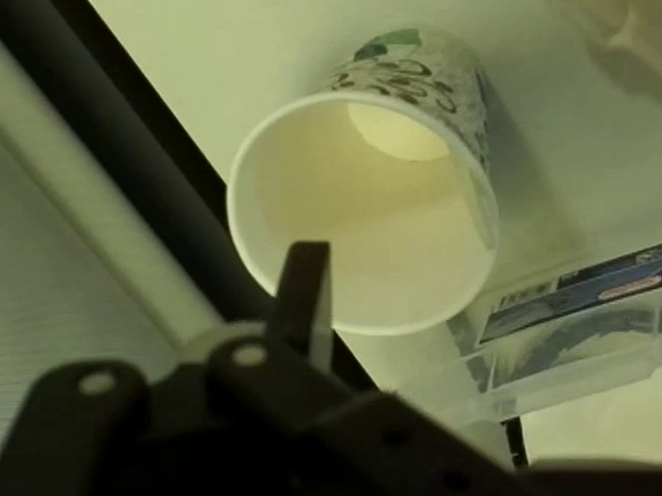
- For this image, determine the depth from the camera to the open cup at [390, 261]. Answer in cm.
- About 31.3 centimetres from the camera.
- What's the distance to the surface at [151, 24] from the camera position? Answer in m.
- It's about 0.382 metres away.
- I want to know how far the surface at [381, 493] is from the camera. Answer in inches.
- That's 3.4 inches.
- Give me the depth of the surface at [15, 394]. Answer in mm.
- It's about 388 millimetres away.
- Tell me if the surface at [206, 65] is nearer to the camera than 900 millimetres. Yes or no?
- Yes
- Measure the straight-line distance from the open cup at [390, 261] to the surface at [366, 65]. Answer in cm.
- Roughly 7.3 centimetres in a straight line.
